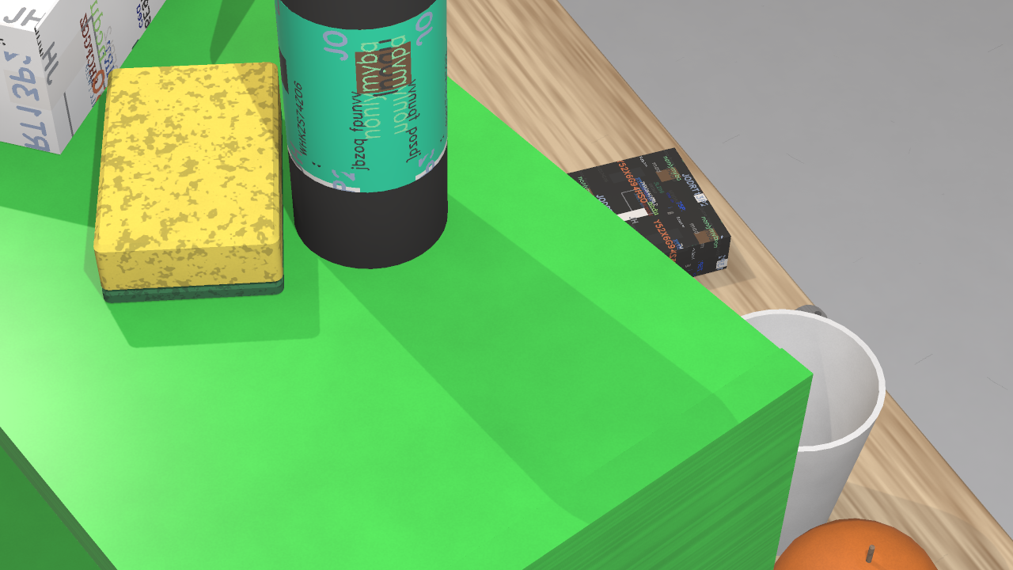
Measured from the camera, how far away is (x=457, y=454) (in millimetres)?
659

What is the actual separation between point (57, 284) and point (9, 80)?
0.286 ft

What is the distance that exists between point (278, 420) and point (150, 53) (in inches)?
8.39

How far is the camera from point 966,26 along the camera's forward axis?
246.5 centimetres

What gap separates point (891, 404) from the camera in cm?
100.9

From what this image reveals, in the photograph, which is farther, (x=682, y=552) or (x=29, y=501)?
(x=29, y=501)

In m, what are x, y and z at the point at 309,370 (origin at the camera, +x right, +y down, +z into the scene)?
(-0.071, 0.031, 0.684)

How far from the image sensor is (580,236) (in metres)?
0.73

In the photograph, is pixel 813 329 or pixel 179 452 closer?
pixel 179 452

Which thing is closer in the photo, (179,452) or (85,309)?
(179,452)

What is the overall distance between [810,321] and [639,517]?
282 millimetres

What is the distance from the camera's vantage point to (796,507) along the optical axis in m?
0.90

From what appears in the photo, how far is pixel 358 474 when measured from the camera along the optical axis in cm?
65.2

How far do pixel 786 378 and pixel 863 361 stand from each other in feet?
0.76

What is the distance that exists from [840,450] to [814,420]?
0.272 ft

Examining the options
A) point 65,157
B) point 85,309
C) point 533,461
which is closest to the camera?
point 533,461

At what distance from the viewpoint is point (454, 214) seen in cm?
74.1

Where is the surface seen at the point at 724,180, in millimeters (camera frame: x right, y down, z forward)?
(259, -124, 2254)

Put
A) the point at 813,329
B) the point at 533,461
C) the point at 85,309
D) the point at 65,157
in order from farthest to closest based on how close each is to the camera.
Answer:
1. the point at 813,329
2. the point at 65,157
3. the point at 85,309
4. the point at 533,461

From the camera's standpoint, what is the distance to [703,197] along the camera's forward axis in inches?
42.41

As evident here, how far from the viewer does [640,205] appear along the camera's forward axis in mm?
1072

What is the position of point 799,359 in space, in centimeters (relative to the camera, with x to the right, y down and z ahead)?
(14.4, 3.7, 93.3)

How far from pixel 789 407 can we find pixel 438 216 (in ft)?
0.49
